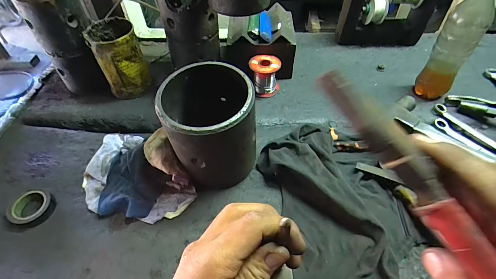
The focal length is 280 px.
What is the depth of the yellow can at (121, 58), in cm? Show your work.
Endpoints: (103, 19), (135, 97)
Actual size ≈ 14.6 cm
Size in pixels = √((135 − 103)² + (97 − 19)²) = 84 px
Depth = focal length × actual size / size in pixels = 280 × 14.6 / 84 = 48.7 cm
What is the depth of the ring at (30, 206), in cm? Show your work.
Endpoints: (6, 210), (54, 210)
Actual size ≈ 6.2 cm
Size in pixels = 54 − 6 = 48 px
Depth = focal length × actual size / size in pixels = 280 × 6.2 / 48 = 36.2 cm
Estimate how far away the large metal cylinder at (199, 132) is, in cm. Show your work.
Endpoints: (207, 61), (207, 188)
Actual size ≈ 16.3 cm
Size in pixels = 188 − 61 = 127 px
Depth = focal length × actual size / size in pixels = 280 × 16.3 / 127 = 35.9 cm
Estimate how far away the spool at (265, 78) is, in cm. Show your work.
Endpoints: (265, 54), (265, 97)
Actual size ≈ 7.5 cm
Size in pixels = 97 − 54 = 43 px
Depth = focal length × actual size / size in pixels = 280 × 7.5 / 43 = 48.8 cm
